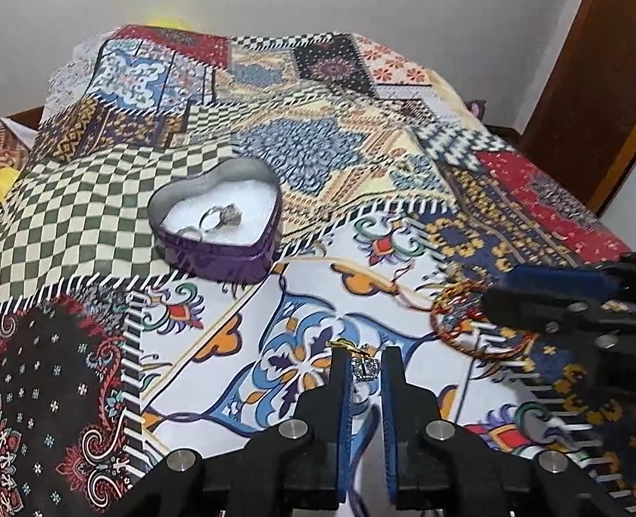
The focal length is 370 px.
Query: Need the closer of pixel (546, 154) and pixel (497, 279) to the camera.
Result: pixel (497, 279)
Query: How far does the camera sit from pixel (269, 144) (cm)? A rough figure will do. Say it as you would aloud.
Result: thirty-four centimetres
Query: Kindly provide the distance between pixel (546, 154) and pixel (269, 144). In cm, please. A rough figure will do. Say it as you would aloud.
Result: two hundred four centimetres
